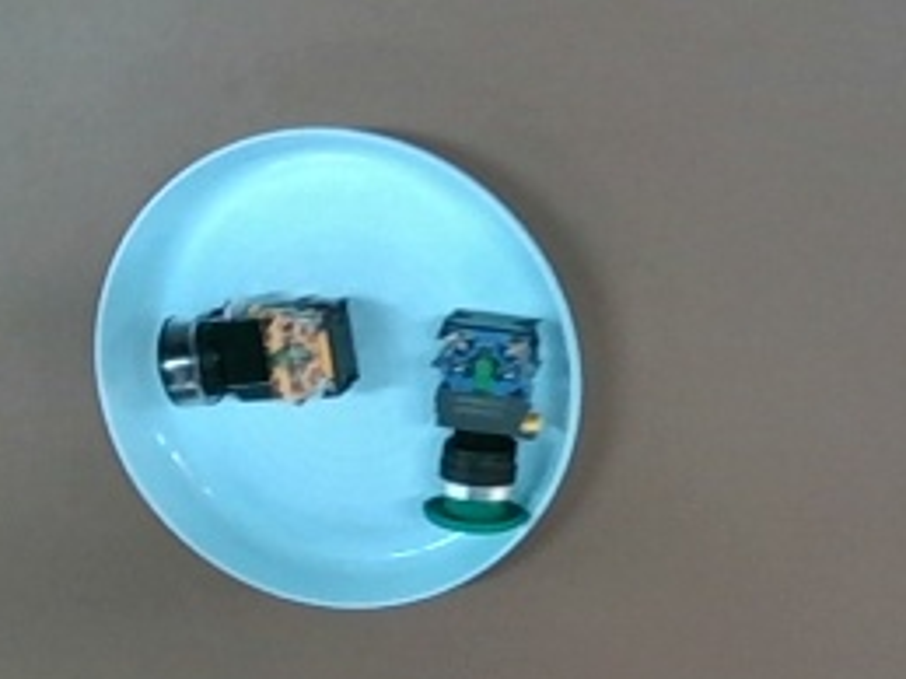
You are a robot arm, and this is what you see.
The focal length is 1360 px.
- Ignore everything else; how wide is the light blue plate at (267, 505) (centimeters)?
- That'd be about 18.4 centimeters.
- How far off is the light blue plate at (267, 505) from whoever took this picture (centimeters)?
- The depth is 53.4 centimeters.
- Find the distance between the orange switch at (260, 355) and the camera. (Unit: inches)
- The camera is 19.4 inches from the orange switch at (260, 355).
